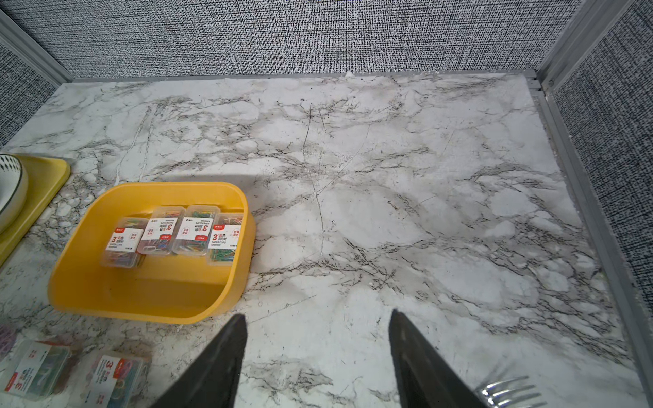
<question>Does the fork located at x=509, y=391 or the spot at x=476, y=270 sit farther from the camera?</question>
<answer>The spot at x=476, y=270</answer>
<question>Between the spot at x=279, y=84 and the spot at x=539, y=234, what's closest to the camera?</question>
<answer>The spot at x=539, y=234</answer>
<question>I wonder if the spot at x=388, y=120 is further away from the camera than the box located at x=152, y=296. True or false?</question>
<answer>True</answer>
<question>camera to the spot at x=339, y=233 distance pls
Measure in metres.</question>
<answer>0.332 m</answer>
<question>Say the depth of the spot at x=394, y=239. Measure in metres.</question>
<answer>0.318 m</answer>
